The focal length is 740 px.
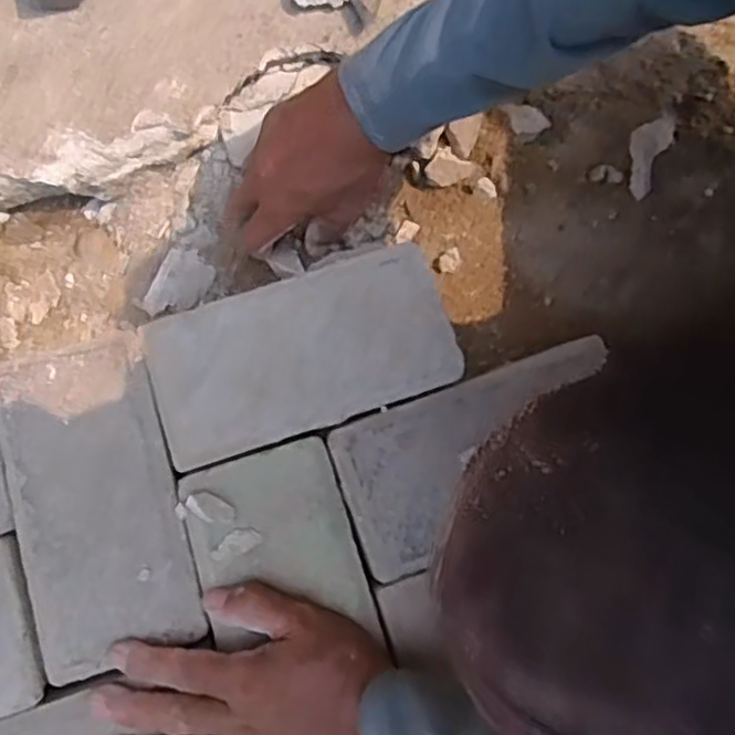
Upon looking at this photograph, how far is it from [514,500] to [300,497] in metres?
0.335

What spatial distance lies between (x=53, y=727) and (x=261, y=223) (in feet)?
1.116

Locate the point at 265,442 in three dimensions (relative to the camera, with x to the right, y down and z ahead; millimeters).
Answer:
(-69, 49, 503)

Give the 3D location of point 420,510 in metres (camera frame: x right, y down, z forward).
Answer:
(0.034, 0.092, 0.514)

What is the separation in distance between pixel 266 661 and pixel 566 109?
475 millimetres

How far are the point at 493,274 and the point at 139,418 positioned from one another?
29.5 centimetres

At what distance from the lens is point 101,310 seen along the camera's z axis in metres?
0.545

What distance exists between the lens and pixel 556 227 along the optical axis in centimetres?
61.3

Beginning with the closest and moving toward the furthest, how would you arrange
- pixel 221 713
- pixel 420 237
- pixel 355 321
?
pixel 221 713
pixel 355 321
pixel 420 237

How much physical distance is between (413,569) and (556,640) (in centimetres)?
34.7

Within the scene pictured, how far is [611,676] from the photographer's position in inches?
6.36

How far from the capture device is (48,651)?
1.570 feet

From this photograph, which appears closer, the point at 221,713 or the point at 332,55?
the point at 221,713

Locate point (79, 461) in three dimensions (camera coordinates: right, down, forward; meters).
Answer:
(-0.194, 0.062, 0.493)

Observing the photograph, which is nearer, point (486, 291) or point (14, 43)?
point (14, 43)

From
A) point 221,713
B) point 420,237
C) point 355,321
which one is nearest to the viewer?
point 221,713

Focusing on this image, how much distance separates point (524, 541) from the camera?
181 mm

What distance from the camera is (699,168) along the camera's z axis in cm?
62.9

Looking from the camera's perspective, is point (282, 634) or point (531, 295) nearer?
point (282, 634)

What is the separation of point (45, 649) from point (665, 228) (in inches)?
22.01

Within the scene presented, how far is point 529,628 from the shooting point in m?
0.176

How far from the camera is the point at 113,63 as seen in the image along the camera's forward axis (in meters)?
0.504

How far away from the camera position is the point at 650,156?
617mm
